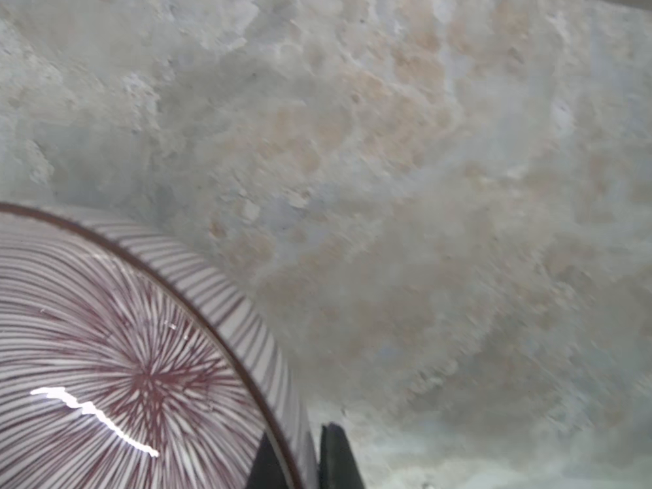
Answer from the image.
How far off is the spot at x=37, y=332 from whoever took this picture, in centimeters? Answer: That's 11.8 cm.
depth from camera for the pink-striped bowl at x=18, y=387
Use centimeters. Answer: About 12.0 cm from the camera.
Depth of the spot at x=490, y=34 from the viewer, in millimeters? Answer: The depth is 137 mm.
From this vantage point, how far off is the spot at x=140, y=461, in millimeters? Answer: Maybe 130 mm.
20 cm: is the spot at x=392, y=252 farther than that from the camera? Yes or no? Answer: no
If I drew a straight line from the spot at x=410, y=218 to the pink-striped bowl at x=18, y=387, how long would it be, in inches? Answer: My estimate is 4.7 in.
